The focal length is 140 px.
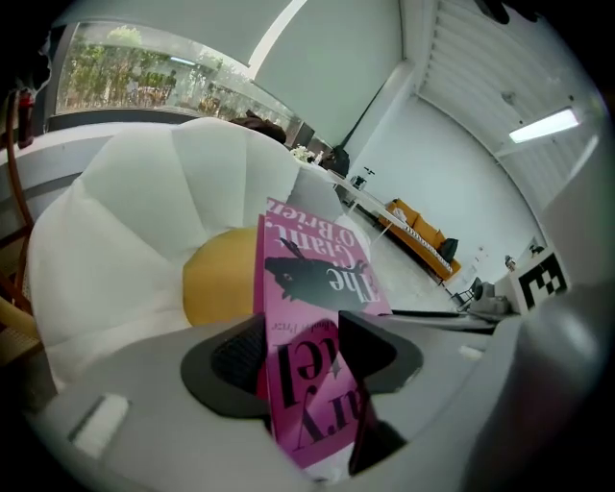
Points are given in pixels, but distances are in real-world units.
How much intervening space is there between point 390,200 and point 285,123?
251.5 cm

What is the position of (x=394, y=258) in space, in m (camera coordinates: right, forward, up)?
(1.247, 1.743, -0.215)

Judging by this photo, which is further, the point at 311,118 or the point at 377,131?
the point at 377,131

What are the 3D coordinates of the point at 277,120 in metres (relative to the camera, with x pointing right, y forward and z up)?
(-0.177, 0.869, 0.890)

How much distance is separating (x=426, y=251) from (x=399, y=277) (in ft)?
4.097

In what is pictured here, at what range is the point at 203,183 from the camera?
1.081 ft

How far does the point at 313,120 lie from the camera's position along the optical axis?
1017 millimetres

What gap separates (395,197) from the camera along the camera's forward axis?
2520 millimetres

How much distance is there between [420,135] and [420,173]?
2.507 ft

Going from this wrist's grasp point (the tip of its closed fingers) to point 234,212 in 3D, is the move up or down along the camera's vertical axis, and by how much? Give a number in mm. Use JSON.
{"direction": "up", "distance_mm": 143}

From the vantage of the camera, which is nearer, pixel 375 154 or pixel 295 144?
pixel 295 144

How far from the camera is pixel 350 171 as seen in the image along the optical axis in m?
1.995

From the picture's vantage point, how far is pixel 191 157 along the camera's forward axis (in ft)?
0.956

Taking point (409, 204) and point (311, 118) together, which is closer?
point (311, 118)

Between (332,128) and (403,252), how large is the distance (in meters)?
2.219

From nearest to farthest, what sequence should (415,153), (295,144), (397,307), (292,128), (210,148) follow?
(210,148)
(397,307)
(292,128)
(295,144)
(415,153)

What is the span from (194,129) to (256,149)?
8.22 inches

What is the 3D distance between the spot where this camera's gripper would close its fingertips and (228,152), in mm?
477

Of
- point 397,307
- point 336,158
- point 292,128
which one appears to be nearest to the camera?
point 397,307

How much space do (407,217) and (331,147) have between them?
190.6cm

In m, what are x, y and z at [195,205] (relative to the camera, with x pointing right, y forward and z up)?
(-0.273, 0.319, 0.095)

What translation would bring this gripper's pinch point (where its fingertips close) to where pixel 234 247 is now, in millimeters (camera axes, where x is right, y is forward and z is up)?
(-177, 239, 40)

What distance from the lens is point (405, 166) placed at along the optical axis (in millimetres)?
2244

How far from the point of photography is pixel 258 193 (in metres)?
0.462

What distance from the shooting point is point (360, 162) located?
210.3 cm

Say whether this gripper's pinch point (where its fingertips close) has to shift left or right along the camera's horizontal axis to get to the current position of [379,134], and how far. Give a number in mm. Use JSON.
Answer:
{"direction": "right", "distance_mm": 1202}

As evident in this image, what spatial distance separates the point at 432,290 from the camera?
1.638 m
